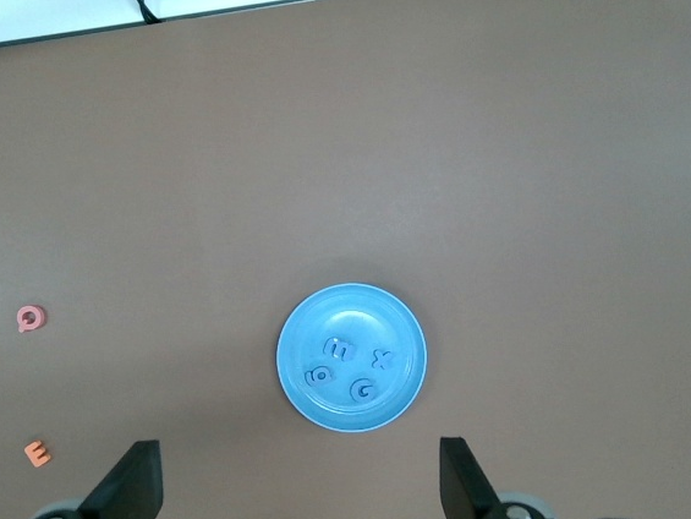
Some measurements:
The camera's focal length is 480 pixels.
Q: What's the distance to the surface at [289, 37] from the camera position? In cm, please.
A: 65.0
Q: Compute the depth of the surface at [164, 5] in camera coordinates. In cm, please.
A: 64.0
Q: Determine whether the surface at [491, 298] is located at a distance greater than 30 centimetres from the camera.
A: yes
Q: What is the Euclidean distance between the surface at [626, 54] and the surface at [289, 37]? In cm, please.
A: 46.7
